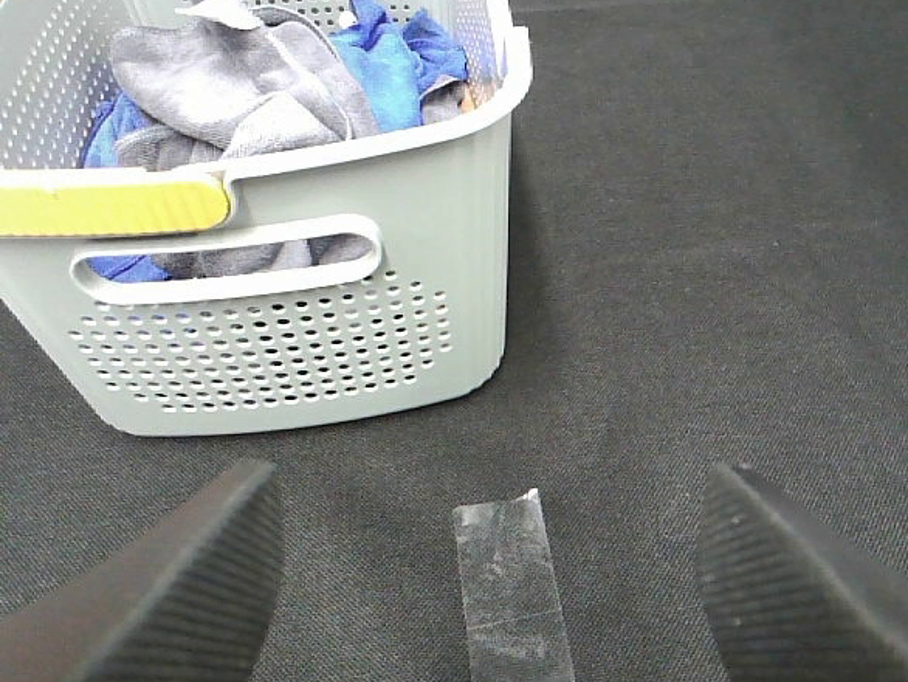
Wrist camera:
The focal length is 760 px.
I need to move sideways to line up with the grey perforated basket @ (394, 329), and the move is 1.7 inches to the left.
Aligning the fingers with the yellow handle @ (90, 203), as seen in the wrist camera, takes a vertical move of 0.5 inches up.
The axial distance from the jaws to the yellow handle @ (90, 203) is 6.7 inches.
